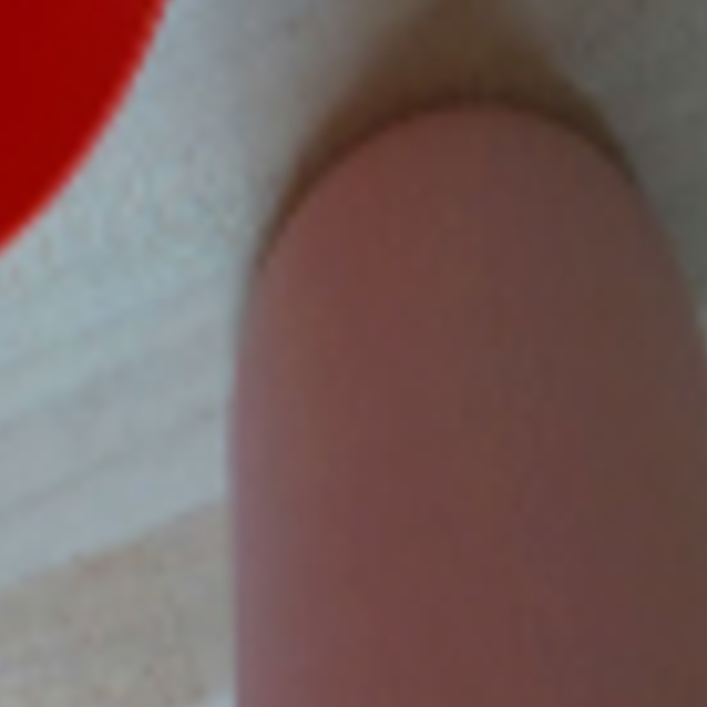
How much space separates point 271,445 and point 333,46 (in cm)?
4.6

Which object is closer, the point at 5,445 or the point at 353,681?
the point at 353,681

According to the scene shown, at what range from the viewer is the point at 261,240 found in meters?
0.195

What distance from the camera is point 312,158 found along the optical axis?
0.191 meters

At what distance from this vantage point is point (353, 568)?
0.483 ft

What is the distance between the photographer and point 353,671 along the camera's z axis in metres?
0.141

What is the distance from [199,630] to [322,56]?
0.088 meters

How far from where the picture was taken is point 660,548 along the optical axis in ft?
0.466

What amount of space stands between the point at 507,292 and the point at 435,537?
1.17 inches

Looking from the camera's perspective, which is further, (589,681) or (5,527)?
(5,527)

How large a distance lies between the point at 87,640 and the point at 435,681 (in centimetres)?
11.1

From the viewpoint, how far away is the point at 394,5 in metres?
0.182

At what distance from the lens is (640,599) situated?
138 mm

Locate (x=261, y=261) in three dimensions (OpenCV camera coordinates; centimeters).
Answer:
(-1.4, -1.1, 19.7)

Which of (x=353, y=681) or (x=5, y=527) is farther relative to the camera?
(x=5, y=527)

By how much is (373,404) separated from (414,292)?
1.4 centimetres

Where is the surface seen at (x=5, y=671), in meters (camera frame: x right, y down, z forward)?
(-0.063, 0.043, 0.230)

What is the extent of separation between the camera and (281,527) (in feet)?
0.524

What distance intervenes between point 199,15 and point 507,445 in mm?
67

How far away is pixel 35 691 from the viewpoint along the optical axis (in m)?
0.234

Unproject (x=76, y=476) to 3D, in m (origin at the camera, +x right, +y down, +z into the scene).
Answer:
(-0.047, 0.016, 0.212)
